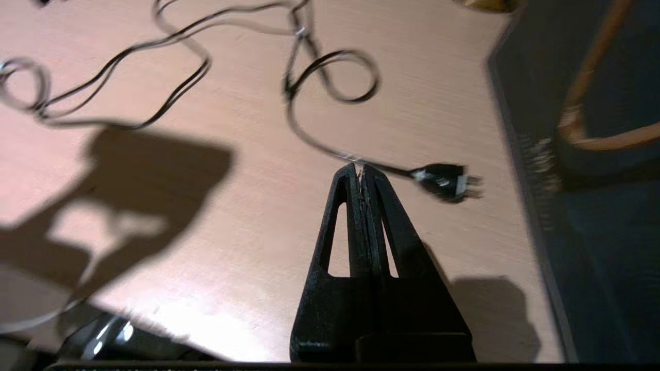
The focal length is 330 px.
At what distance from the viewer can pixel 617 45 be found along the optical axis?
0.200m

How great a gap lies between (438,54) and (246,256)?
303 millimetres

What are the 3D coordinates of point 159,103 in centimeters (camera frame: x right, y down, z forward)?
(-17.3, -8.4, 33.5)

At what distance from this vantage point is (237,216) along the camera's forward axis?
283 millimetres

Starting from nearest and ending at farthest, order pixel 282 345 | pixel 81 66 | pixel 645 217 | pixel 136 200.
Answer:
pixel 645 217 < pixel 282 345 < pixel 136 200 < pixel 81 66

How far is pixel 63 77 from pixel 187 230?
0.231m

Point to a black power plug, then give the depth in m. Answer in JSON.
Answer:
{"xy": [444, 181], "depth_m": 0.297}

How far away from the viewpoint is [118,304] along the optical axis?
24.9 cm

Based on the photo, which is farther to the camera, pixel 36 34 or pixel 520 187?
pixel 36 34

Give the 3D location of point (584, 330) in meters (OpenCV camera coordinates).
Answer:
(0.171, 0.097, 0.224)

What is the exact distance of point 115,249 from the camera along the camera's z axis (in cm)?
26.7

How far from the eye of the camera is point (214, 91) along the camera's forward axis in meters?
0.344

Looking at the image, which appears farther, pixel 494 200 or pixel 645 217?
pixel 494 200

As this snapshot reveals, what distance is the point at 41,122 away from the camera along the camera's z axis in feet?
1.052

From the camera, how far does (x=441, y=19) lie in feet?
1.340

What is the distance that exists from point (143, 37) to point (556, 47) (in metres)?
0.409

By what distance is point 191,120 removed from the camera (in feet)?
1.073

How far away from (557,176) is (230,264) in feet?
0.864
